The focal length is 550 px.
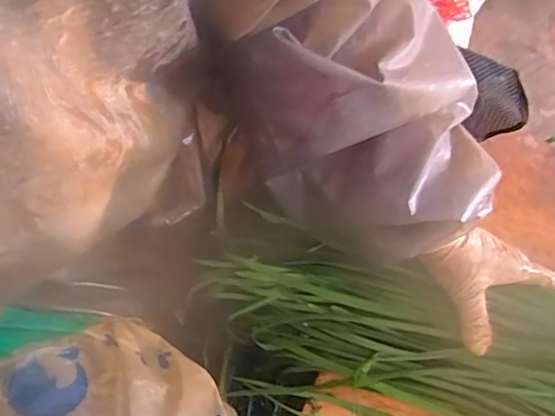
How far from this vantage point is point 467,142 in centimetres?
44.2

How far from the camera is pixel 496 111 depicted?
0.539 m

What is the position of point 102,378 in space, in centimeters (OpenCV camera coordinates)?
(-12.0, 11.6, 35.0)

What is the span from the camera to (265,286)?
50.4cm

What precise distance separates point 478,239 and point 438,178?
0.083 metres

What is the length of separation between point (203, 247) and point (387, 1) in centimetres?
26.5

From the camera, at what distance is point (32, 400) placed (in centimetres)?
31.6

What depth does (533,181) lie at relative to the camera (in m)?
0.651

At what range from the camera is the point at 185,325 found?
20.52 inches

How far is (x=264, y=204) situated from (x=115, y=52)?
0.903 ft

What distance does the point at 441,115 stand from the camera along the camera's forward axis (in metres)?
0.419

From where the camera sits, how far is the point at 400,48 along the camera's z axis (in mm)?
376

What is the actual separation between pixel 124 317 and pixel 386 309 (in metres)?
0.231

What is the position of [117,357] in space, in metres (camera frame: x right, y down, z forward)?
(-0.114, 0.106, 0.366)

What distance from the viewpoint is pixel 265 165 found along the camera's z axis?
1.349 ft

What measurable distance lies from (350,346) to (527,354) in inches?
6.04

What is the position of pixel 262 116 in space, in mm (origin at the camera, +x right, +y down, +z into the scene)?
(-12, -60, 378)
